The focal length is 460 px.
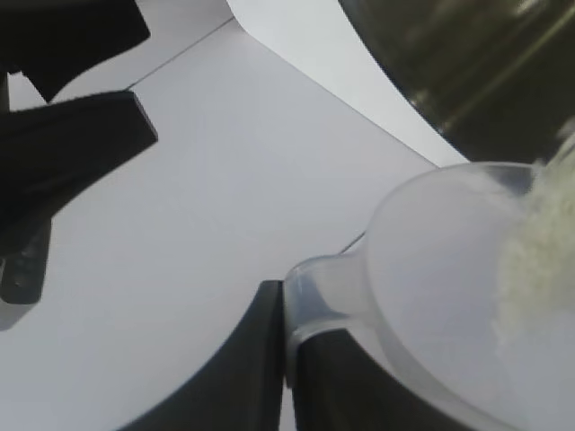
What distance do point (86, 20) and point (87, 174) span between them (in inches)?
3.55

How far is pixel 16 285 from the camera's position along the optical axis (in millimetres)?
204

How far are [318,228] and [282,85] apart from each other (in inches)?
7.03

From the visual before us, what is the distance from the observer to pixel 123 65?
545 mm

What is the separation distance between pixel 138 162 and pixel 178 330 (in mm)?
185

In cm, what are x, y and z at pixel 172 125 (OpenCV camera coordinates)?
(-13.3, -8.2, 49.7)

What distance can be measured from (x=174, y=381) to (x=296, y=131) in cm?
25.7

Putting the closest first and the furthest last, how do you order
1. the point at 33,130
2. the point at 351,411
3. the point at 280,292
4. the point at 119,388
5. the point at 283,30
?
the point at 351,411, the point at 280,292, the point at 33,130, the point at 119,388, the point at 283,30

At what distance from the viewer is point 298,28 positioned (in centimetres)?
45.8

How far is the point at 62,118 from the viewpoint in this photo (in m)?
0.146

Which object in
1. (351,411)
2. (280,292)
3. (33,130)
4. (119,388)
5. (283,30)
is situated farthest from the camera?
(283,30)

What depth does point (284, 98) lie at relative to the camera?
19.48 inches

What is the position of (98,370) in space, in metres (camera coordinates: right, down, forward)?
(-0.166, 0.142, 0.390)

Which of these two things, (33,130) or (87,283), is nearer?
(33,130)

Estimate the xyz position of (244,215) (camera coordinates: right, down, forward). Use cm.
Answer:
(-4.8, 1.2, 43.2)

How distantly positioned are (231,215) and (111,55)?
0.230 metres

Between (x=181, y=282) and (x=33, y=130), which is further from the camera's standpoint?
(x=181, y=282)

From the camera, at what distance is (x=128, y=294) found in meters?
0.416

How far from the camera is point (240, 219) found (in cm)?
43.1

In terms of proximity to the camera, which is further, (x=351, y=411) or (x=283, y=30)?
(x=283, y=30)

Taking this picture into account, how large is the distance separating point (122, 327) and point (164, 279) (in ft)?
0.173

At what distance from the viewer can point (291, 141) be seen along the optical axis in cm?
46.6

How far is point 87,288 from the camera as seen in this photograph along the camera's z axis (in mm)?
426
